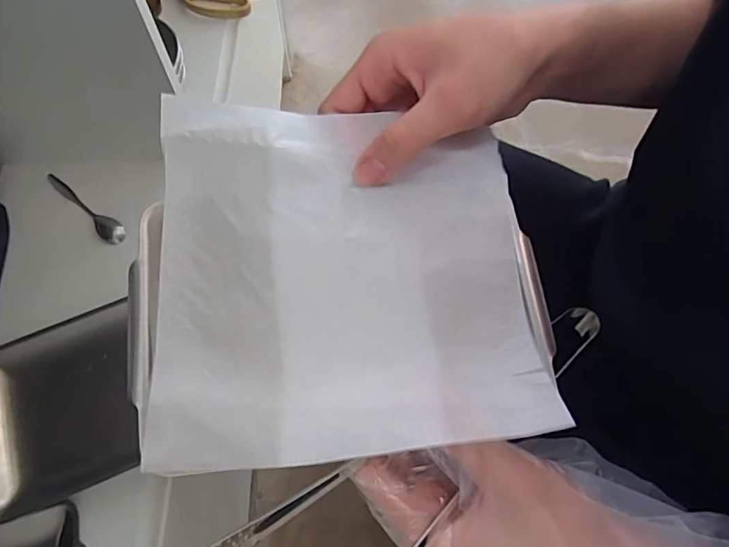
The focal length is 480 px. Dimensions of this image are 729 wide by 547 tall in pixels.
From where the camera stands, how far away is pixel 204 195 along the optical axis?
0.830 ft

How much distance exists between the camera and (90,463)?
0.344 m

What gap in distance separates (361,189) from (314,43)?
96.8 cm

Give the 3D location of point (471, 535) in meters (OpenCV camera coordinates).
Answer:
(0.050, 0.123, 0.229)

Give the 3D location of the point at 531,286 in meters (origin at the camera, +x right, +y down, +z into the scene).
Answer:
(0.093, 0.008, 0.275)

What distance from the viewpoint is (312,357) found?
24.6 cm

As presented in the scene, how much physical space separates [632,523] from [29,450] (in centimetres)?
39.7

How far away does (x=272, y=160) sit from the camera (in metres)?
0.261

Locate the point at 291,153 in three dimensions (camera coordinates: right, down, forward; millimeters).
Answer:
(-41, -66, 265)

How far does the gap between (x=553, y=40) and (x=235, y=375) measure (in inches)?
9.71

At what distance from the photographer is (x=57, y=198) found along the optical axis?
470mm

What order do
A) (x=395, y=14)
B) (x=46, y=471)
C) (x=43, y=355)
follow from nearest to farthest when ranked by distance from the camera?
(x=46, y=471)
(x=43, y=355)
(x=395, y=14)

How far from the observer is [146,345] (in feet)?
0.759

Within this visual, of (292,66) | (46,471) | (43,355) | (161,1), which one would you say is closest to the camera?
(46,471)

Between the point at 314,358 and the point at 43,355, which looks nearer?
the point at 314,358

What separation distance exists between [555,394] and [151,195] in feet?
1.340

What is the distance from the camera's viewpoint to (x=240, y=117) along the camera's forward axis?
0.263 meters

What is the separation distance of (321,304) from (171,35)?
427 mm

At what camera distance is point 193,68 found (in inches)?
23.44

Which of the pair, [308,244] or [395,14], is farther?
[395,14]

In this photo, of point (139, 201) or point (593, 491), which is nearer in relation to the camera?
point (593, 491)

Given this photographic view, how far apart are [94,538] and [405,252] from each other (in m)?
0.294

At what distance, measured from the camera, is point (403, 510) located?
240 millimetres
